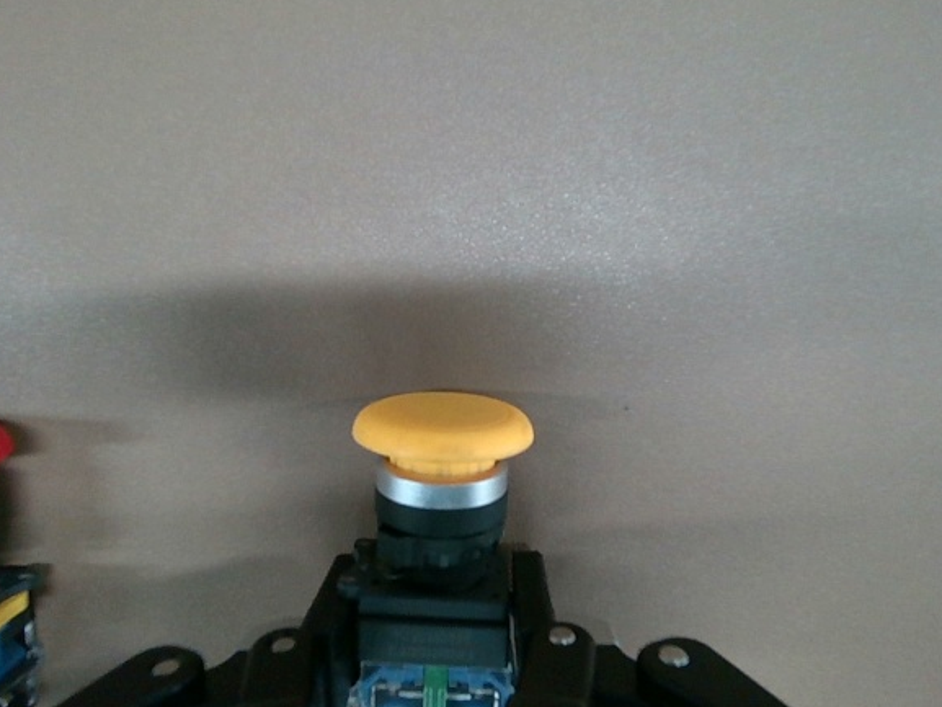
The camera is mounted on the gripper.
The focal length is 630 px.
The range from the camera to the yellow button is 13.8 centimetres.
